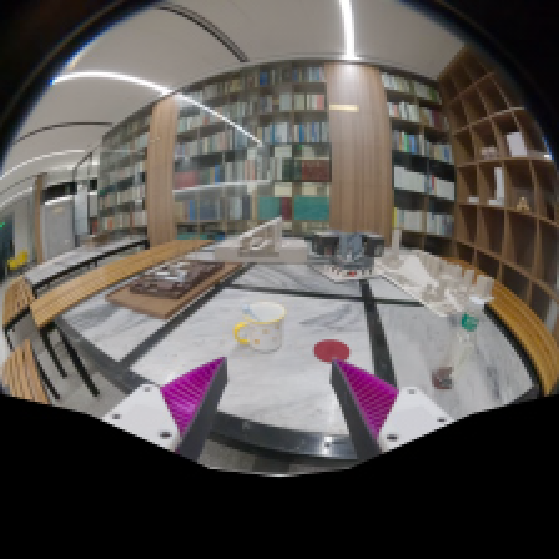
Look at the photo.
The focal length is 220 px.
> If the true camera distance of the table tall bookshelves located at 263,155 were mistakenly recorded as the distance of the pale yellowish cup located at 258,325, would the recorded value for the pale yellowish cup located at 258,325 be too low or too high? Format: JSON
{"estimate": "too high"}
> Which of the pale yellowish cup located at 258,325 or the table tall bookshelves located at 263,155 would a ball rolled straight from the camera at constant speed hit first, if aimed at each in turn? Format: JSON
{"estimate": "the pale yellowish cup"}
